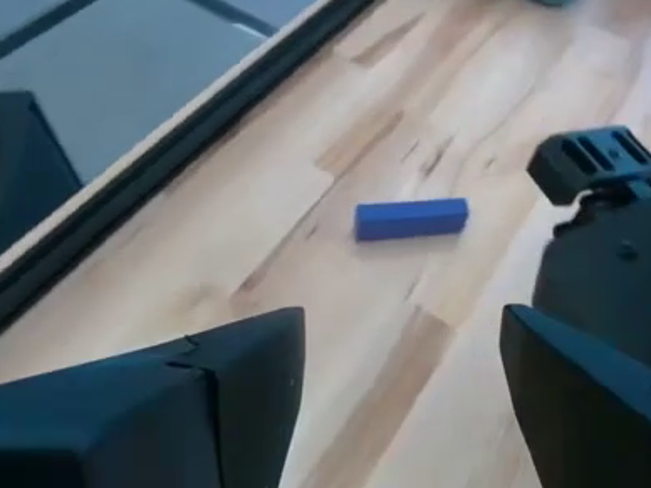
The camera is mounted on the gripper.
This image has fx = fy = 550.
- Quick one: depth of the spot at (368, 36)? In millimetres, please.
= 495
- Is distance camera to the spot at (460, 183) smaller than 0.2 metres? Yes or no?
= No
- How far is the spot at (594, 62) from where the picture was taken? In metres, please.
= 0.485
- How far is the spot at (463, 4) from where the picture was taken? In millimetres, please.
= 527
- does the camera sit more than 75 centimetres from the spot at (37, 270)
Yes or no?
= No
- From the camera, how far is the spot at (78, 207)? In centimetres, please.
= 37.0
